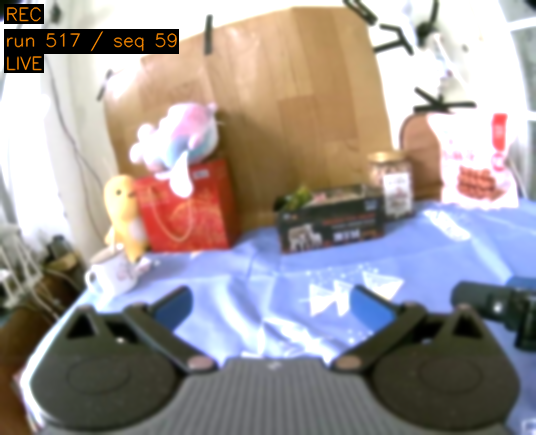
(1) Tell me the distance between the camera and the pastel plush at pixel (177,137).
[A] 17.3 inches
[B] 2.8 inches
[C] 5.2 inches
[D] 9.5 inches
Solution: A
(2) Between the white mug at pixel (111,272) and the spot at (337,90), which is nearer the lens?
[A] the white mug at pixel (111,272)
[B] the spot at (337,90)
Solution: A
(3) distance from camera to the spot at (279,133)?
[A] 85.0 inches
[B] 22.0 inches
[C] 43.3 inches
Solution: B
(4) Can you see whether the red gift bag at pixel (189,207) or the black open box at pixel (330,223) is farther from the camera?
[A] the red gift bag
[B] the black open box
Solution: A
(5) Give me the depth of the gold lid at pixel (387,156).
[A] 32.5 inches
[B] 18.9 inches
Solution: B
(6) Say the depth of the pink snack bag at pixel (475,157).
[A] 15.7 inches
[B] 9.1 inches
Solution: A
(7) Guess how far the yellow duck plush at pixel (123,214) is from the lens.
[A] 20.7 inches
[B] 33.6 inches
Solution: A
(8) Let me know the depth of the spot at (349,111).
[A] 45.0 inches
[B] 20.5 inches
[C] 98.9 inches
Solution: B
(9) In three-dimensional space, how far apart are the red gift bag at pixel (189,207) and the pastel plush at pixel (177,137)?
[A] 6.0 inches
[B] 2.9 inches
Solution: A
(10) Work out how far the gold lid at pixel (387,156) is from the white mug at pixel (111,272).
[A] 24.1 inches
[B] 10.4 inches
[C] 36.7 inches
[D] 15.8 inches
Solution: A
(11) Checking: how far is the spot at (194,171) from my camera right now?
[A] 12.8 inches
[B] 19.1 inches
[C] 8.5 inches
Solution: B
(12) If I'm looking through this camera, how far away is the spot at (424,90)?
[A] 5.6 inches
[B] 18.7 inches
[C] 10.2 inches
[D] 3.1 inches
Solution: B
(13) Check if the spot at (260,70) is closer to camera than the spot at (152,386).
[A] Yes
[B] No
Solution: B
